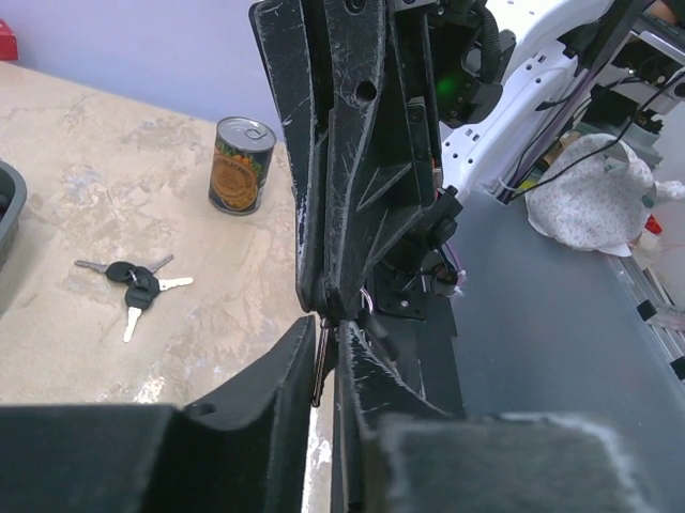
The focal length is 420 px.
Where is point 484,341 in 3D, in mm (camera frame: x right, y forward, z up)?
(180, 556, -109)

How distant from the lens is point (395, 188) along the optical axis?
0.626ft

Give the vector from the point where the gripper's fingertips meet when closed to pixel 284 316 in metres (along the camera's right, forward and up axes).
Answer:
(-0.068, 0.338, -0.042)

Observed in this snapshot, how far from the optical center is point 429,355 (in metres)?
0.509

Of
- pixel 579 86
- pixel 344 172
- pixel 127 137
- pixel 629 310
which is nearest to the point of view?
pixel 344 172

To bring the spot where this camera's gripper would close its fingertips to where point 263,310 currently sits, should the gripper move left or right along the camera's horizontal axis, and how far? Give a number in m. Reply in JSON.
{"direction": "left", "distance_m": 0.091}

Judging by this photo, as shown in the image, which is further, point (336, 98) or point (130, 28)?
point (130, 28)

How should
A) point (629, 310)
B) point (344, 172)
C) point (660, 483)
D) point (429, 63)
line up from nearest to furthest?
point (344, 172)
point (429, 63)
point (660, 483)
point (629, 310)

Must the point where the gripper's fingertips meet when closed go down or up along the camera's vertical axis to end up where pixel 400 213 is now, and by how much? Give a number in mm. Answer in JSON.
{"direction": "up", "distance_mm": 46}

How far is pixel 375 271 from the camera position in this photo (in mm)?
567

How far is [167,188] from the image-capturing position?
565 millimetres

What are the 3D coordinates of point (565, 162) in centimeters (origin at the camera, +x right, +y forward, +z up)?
(38.2, 73.1, 17.1)

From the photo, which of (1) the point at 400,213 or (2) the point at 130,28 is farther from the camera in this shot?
(2) the point at 130,28

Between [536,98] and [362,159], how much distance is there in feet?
1.267

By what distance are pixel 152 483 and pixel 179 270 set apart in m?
0.483

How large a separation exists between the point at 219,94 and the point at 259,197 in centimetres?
26.0

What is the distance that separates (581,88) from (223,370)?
0.666m

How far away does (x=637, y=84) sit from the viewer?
70.8 centimetres

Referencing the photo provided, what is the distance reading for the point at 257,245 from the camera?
549mm

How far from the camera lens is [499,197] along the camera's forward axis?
839 millimetres

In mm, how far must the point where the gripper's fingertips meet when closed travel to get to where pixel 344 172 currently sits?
57

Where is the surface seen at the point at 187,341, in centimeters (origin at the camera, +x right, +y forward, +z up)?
(-16.6, 42.7, -8.4)

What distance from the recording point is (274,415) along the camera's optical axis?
2.82 inches

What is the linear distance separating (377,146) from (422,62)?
0.042m

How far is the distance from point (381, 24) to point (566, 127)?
0.715 m

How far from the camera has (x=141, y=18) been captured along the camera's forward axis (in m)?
0.636
